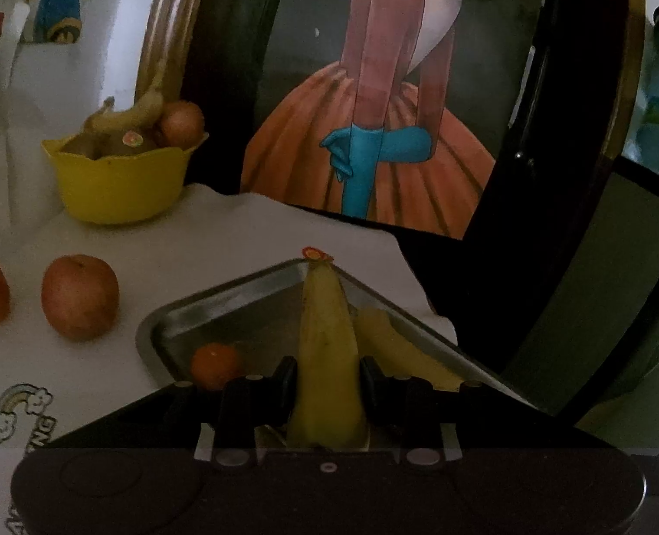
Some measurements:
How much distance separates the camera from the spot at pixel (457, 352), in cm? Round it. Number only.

26

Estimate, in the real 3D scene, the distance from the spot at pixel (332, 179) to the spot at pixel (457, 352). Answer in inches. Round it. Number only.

22

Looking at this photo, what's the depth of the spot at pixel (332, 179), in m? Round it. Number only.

0.73

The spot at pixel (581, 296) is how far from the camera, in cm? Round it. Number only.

56

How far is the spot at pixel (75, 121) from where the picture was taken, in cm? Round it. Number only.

32

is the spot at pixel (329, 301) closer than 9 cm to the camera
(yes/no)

no

